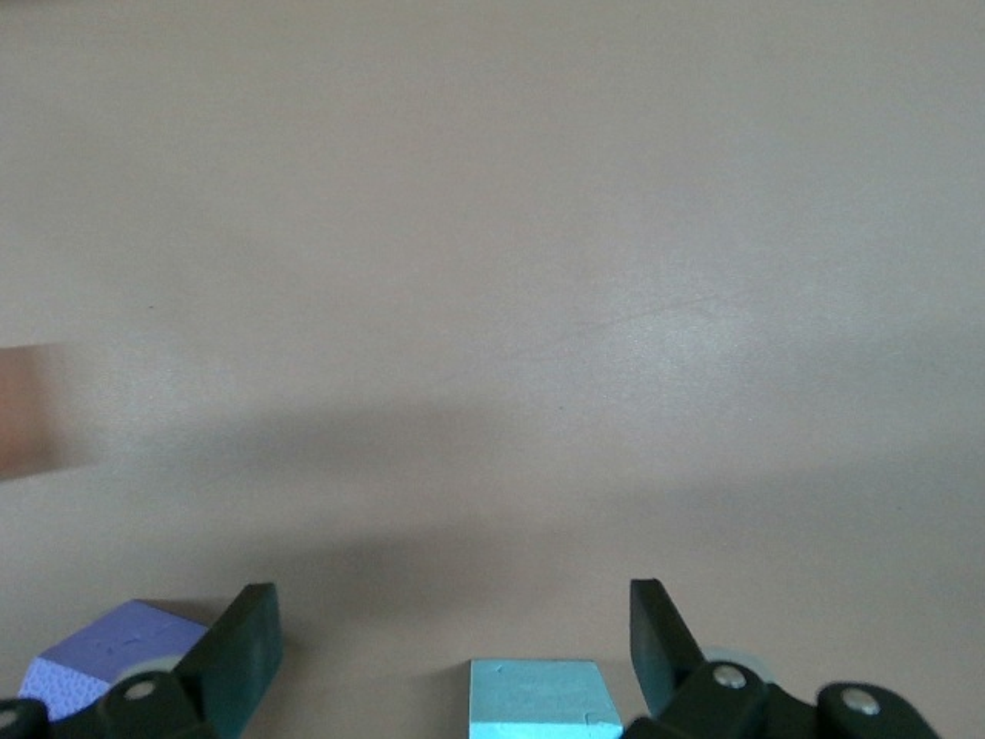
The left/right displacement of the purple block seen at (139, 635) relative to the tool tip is 15.1 centimeters to the left.
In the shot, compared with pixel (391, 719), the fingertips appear higher.
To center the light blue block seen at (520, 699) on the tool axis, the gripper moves 2.2 centimeters to the right and 9.4 centimeters down.
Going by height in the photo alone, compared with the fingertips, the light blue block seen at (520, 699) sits lower.
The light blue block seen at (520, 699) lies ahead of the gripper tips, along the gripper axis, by 8.4 centimeters.
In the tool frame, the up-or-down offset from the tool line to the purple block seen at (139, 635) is 7.2 centimeters down.
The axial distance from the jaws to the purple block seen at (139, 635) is 9.9 centimeters.
